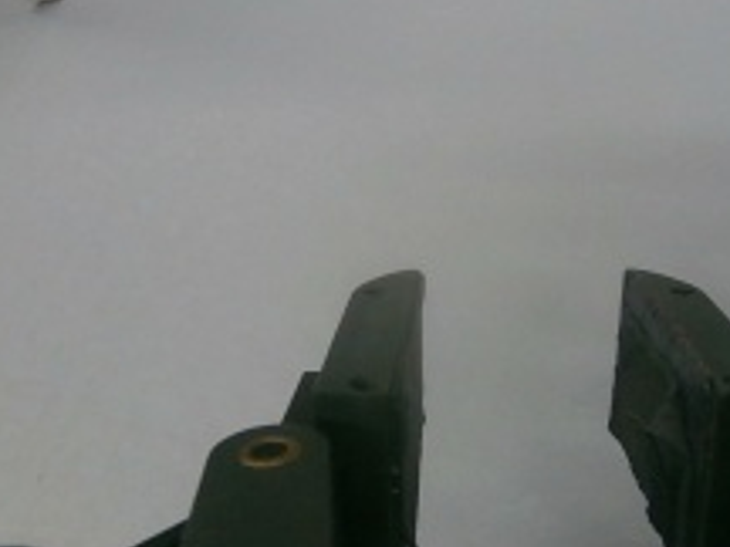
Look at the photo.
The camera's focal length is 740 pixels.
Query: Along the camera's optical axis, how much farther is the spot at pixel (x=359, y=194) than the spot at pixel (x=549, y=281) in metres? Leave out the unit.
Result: 0.038
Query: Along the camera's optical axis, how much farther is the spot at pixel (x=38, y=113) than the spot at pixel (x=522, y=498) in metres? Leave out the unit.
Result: 0.146
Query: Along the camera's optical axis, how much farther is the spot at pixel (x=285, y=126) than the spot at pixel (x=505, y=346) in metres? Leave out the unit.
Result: 0.069
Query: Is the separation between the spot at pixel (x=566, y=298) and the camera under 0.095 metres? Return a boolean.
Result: False
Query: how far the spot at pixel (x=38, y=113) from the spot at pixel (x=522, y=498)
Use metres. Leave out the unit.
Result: 0.231
